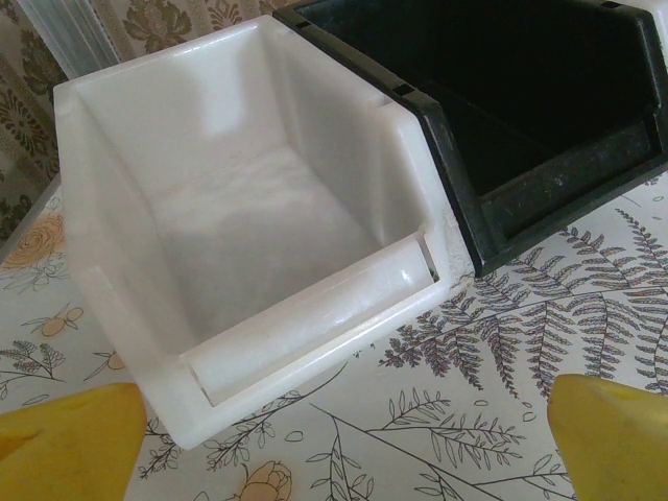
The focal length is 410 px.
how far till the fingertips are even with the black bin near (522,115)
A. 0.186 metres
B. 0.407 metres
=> A
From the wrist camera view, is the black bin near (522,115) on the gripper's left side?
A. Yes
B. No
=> B
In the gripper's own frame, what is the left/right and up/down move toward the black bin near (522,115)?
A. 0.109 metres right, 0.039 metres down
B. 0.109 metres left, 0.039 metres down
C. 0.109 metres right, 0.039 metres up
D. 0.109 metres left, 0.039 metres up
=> C
